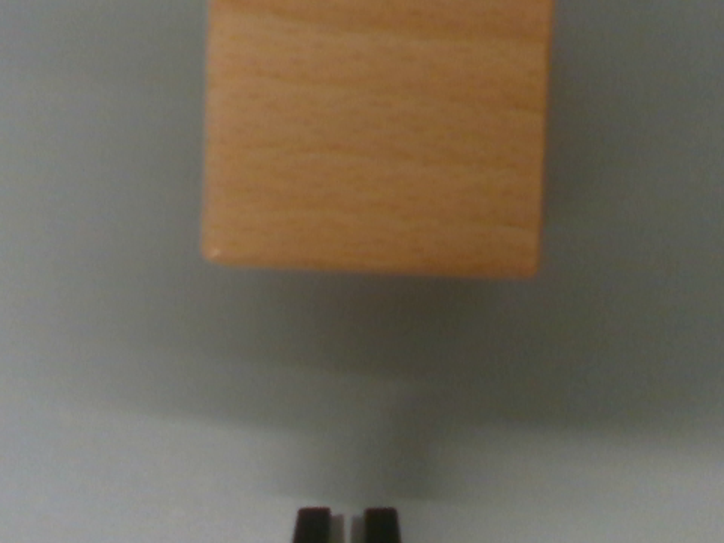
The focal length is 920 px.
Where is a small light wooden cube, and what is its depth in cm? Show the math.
Location: (379, 58)
Endpoints: (208, 93), (544, 107)
Span in pixels = √((544 − 208)² + (107 − 93)²) = 336 px
True span ≈ 4.4 cm
Distance = focal length × true span ÷ span in pixels = 920 × 4.4 ÷ 336 = 12.0 cm
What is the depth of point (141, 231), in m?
0.163
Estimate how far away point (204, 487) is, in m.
0.164
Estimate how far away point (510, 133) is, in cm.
11.8
